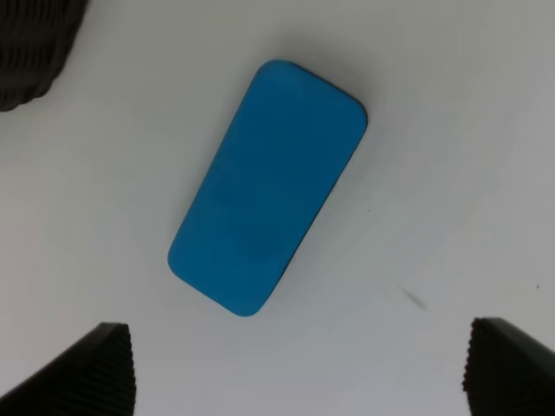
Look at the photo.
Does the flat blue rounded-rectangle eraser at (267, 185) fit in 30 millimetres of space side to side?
no
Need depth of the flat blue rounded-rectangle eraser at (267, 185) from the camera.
226 millimetres
